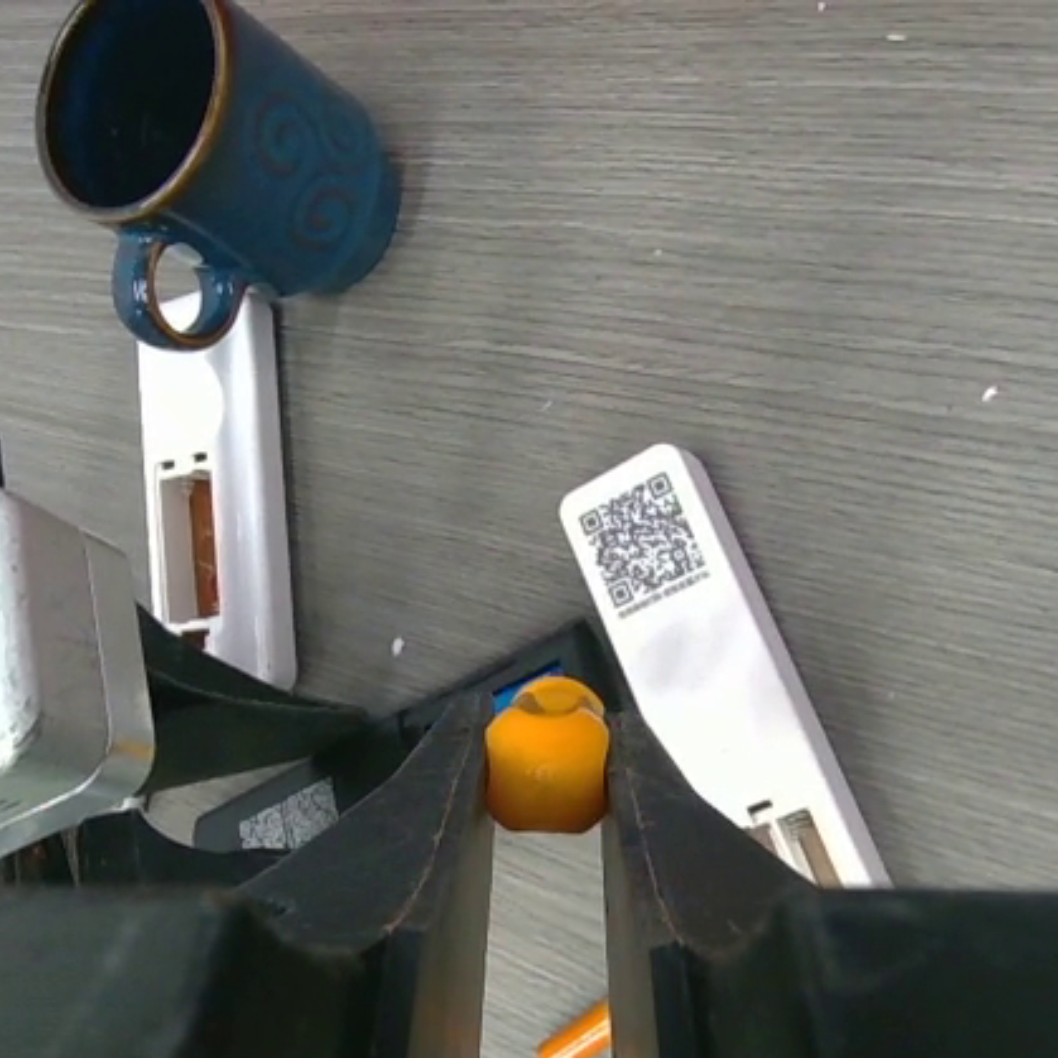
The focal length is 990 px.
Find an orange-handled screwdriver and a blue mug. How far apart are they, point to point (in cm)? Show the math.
Orange-handled screwdriver: pixel (582, 1041), depth ≈ 25.7 cm
Blue mug: pixel (236, 137), depth ≈ 23.0 cm
Offset in the image plane ≈ 23.8 cm
Depth offset = 25.7 - 23.0 = 2.7 cm
Straight-line distance = √(offset in the image plane² + depth offset²) = √(23.8² + 2.7²) = 24.0 cm
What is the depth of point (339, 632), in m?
0.303
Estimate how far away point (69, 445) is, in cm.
35.7
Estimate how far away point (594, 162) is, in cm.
27.0
